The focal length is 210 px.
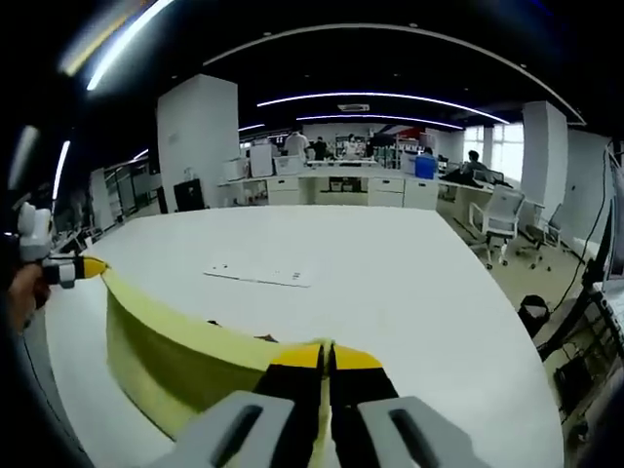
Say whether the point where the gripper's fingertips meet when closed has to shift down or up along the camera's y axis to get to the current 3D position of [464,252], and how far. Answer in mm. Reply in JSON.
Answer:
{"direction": "up", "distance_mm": 47}

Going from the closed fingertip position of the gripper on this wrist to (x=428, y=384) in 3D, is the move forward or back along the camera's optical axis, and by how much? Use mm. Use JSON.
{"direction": "forward", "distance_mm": 74}

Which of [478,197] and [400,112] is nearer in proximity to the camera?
[478,197]

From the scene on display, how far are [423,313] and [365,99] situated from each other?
6119 mm

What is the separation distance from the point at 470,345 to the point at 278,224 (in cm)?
70.4

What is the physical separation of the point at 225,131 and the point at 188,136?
0.668 meters

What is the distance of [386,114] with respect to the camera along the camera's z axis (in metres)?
5.084

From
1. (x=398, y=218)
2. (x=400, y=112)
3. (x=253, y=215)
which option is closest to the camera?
(x=398, y=218)

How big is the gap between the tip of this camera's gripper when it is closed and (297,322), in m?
0.220

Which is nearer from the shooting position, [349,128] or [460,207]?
[460,207]

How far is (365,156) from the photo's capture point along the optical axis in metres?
5.331

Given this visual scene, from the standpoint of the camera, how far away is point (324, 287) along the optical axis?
416 millimetres

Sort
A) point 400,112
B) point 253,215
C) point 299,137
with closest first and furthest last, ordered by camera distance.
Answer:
point 253,215
point 299,137
point 400,112

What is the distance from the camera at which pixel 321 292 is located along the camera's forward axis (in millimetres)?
399

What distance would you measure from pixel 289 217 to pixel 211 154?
2534 mm

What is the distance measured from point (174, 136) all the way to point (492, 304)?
345.6 centimetres

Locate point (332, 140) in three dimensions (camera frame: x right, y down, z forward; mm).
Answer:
(327, -3384, 5778)

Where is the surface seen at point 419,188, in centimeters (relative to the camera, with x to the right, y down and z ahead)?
(103.9, -64.9, 196.0)

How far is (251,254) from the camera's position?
554mm

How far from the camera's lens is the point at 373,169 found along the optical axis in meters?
2.738

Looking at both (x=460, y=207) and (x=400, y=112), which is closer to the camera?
(x=460, y=207)

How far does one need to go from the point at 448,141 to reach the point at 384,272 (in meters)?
6.814

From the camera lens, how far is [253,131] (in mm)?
5366

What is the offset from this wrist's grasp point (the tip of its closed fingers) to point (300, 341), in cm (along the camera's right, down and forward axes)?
(-4.4, 8.6, 16.4)

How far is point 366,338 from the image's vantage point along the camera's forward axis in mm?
290

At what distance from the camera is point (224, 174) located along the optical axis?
2311 millimetres

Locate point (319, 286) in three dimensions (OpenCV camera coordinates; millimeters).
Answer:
(-6, 76, 419)
